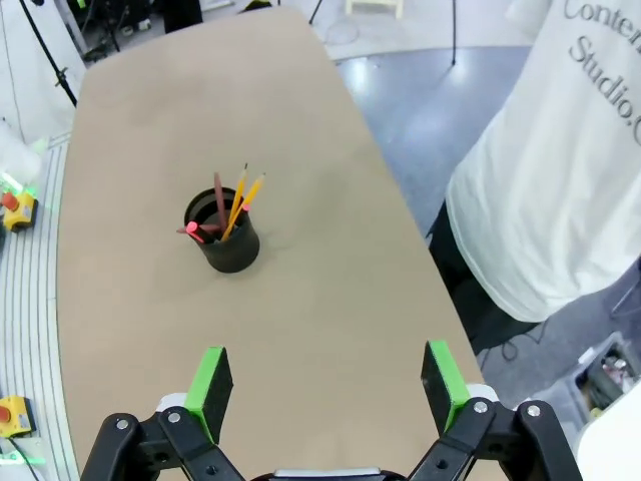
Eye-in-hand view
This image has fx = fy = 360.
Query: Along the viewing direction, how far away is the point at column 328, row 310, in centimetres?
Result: Estimated at 48.7 cm.
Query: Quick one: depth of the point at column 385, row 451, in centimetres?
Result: I'd say 40.7 cm.
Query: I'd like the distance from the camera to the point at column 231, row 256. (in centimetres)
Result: The camera is 46.3 cm from the point at column 231, row 256.
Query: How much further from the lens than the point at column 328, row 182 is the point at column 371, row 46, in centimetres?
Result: Around 157.2 cm, I think.
